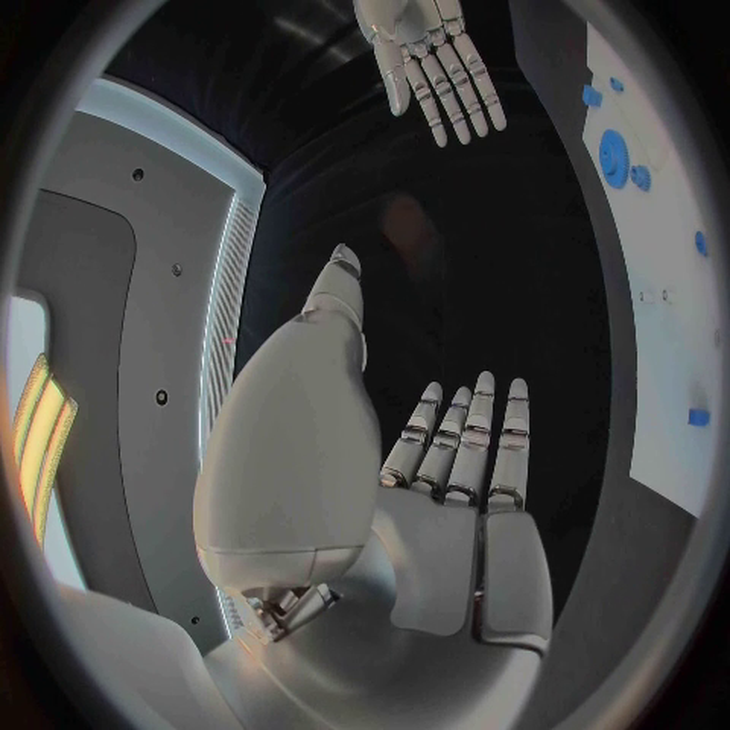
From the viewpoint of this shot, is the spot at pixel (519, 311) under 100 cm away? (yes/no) yes
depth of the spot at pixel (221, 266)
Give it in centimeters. The depth is 103 cm.
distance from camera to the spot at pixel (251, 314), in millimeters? Estimated at 1045 mm.
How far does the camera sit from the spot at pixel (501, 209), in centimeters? Approximately 45 cm.
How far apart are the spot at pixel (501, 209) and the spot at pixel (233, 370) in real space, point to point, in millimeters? Looks like 1425 mm.
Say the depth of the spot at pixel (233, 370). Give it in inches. 44 in from the camera.
